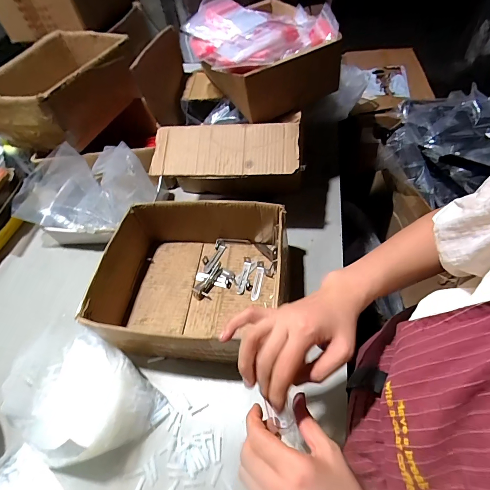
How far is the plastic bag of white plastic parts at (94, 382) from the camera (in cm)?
46.2
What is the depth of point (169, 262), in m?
0.50
